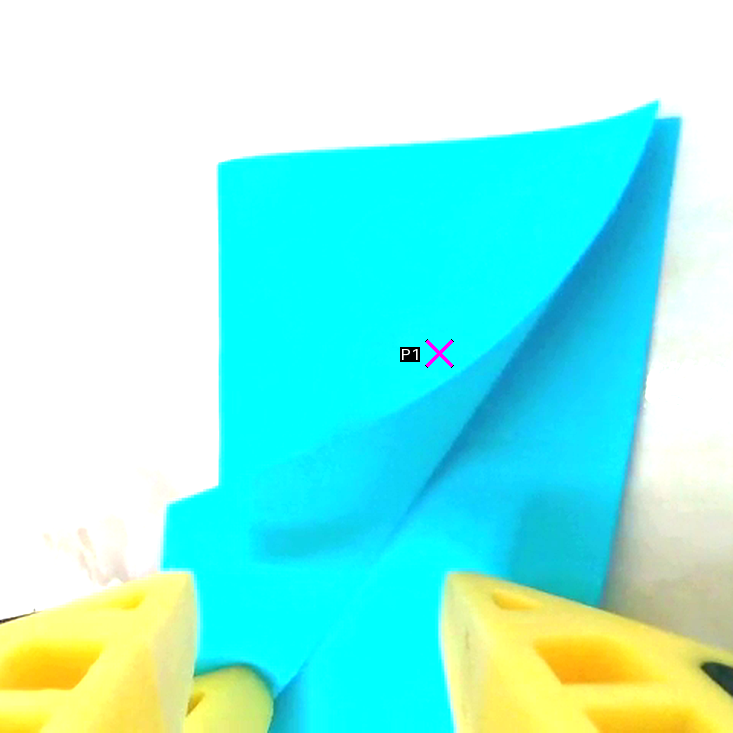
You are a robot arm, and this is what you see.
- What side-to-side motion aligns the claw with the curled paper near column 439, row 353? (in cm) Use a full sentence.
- I need to move sideways to line up with the curled paper near column 439, row 353, and the move is 2.1 cm right.
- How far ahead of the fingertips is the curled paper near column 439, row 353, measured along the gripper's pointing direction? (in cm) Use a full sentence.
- For the fingertips to be even with the curled paper near column 439, row 353, the arm must advance 2.6 cm.
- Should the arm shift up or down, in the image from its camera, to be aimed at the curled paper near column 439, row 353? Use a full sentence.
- Pointing the TCP at the curled paper near column 439, row 353 means moving it in the image up.
